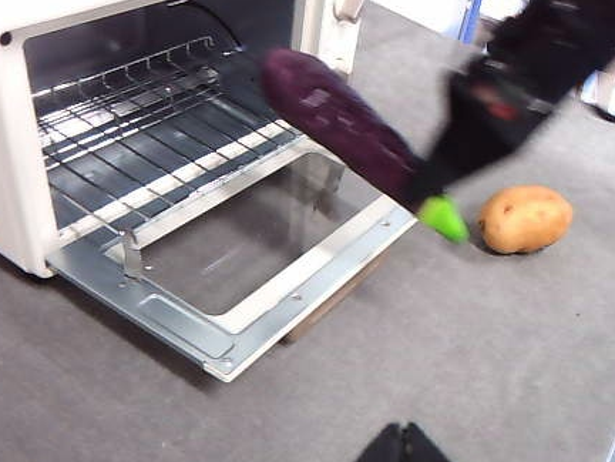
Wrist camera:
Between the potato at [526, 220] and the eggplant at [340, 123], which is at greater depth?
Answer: the potato
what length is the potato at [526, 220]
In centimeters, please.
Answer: 9.0 cm
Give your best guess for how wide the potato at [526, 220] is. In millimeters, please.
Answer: 63 mm
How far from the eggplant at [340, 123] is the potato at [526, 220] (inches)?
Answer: 9.6 in
